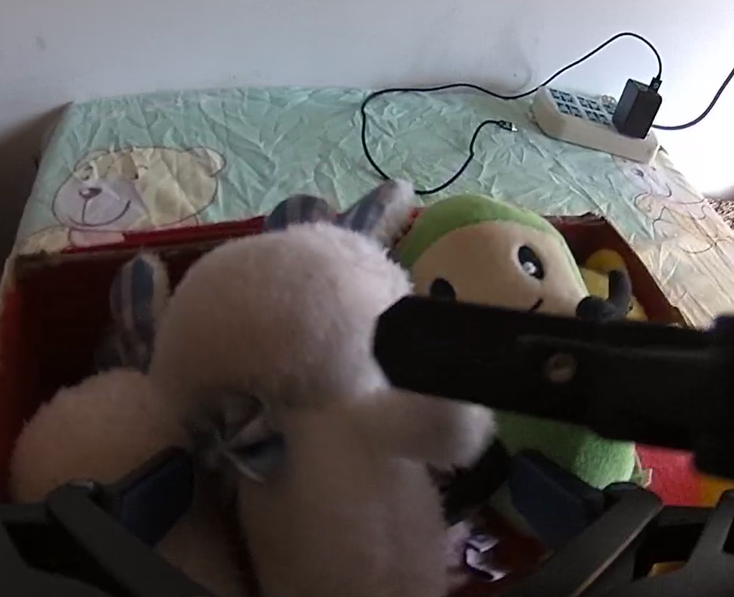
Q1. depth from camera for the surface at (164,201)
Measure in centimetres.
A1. Estimated at 41.2 centimetres.

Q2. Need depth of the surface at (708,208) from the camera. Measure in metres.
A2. 0.586 metres, roughly.

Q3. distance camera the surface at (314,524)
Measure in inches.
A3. Roughly 4.2 inches.

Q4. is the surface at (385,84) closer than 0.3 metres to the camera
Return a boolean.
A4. False

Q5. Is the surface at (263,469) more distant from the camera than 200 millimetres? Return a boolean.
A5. False

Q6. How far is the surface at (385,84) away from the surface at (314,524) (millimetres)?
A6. Estimated: 604 millimetres.

